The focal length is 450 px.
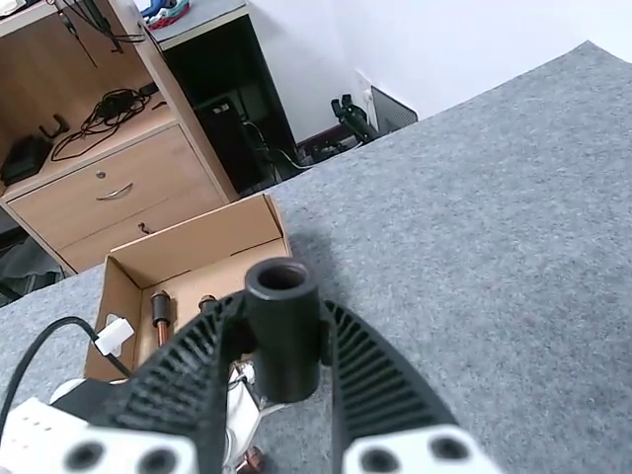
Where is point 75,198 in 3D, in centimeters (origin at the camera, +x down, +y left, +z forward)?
(-9.5, 68.0, 131.0)

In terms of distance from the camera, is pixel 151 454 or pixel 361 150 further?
pixel 361 150

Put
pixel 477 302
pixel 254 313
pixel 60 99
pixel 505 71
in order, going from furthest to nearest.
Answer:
1. pixel 60 99
2. pixel 505 71
3. pixel 477 302
4. pixel 254 313

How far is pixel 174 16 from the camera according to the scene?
148.1 centimetres

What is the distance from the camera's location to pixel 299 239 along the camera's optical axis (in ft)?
1.684

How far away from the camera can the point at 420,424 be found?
0.084 m

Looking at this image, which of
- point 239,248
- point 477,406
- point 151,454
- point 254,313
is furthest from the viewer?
point 239,248

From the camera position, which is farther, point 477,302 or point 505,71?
point 505,71

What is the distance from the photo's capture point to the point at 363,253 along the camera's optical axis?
463 millimetres

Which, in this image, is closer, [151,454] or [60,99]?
[151,454]

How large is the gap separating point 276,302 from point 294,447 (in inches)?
10.83

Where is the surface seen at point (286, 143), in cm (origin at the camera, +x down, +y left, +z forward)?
(-34.1, 8.7, 173.1)

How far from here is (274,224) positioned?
0.506 metres

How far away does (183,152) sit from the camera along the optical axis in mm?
1293

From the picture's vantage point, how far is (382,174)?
539 millimetres

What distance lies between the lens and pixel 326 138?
1744 mm

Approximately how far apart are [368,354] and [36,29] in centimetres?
158.3

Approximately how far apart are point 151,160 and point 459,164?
1010 mm

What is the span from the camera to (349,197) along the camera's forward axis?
0.533 metres

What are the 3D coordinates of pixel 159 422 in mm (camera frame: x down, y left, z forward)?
(35, 28, 83)

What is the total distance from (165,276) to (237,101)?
3.970 ft

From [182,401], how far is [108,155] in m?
1.304

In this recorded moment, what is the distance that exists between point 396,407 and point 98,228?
4.779 feet
